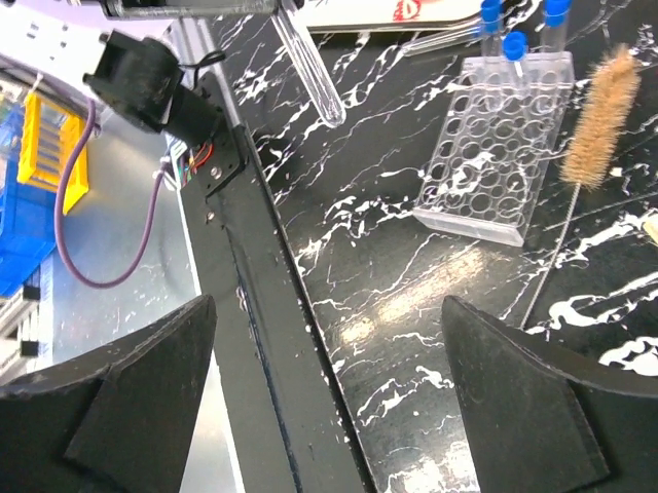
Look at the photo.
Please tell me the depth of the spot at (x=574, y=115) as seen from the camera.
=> Maybe 0.290 m.
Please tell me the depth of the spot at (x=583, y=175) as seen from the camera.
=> Maybe 0.263 m.
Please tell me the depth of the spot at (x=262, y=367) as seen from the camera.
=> Maybe 0.383 m.
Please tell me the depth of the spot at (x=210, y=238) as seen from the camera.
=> Maybe 0.478 m.
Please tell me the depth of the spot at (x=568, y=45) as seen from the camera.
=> Maybe 0.306 m.
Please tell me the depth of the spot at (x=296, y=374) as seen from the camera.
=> Maybe 0.362 m.
